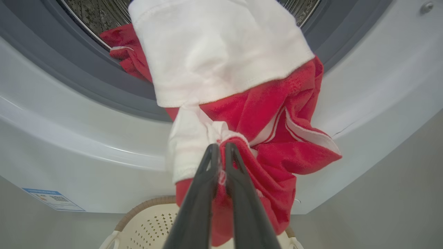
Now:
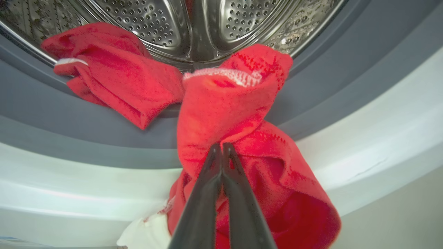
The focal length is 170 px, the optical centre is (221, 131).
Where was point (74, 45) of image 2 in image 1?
[122, 37]
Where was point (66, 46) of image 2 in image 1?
[116, 38]
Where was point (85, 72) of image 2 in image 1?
[133, 55]
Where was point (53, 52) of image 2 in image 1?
[108, 41]
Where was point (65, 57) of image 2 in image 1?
[116, 46]
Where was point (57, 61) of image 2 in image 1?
[111, 47]
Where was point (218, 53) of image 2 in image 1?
hidden
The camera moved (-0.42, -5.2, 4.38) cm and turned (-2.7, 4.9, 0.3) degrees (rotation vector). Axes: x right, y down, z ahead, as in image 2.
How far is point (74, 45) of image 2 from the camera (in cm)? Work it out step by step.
Match in image 1: (122, 37)
Lens distortion: too large to triangulate
Depth by eye ≈ 16.5 cm
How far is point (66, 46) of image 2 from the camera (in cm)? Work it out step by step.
Match in image 1: (116, 38)
Lens distortion: too large to triangulate
Depth by eye ≈ 16.4 cm
